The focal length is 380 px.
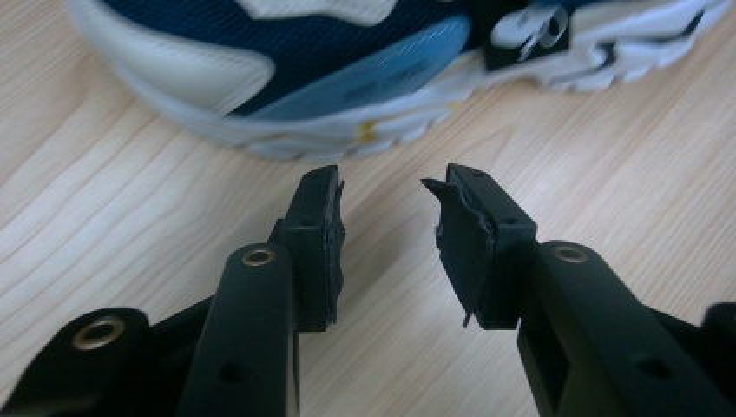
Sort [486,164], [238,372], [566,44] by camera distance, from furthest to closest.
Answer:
[486,164]
[566,44]
[238,372]

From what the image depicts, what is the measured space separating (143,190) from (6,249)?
0.049m

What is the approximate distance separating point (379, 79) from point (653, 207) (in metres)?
0.123

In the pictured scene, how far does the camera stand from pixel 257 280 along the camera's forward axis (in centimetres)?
6.9

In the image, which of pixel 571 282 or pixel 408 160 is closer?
pixel 571 282

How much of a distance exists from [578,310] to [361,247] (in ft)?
0.280

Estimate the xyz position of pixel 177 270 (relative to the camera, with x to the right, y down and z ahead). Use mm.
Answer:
(-67, 22, 132)

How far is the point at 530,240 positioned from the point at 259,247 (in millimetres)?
56

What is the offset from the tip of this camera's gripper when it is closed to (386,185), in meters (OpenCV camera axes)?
(0.002, -0.004, 0.034)

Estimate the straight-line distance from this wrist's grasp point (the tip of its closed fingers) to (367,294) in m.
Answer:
0.046

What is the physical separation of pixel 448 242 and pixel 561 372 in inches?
1.68

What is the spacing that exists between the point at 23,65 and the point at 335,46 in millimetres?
125

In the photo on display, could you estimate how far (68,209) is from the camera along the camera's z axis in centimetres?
13.2

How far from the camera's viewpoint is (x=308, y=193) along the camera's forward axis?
0.094 meters

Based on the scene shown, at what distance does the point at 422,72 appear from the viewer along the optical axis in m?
0.110

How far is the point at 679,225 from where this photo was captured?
5.82 inches

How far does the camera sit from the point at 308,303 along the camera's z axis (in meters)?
0.083

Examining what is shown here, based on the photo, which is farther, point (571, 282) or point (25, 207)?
point (25, 207)

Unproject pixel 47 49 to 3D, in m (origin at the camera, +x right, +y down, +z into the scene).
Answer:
(-0.119, -0.059, 0.139)

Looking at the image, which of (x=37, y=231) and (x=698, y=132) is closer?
(x=37, y=231)

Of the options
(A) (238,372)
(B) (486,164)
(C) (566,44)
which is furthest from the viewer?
(B) (486,164)

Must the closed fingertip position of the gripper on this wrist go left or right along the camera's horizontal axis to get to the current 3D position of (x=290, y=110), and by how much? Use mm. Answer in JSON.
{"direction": "left", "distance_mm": 28}

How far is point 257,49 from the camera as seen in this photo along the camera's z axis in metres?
0.099

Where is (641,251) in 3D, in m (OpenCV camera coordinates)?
(0.106, 0.016, 0.145)

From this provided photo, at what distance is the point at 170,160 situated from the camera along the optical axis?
0.450 feet

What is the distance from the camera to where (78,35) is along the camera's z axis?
0.462 ft

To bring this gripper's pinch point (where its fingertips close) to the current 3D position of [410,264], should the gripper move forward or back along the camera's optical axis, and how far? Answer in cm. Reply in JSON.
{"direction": "forward", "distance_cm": 3.1}
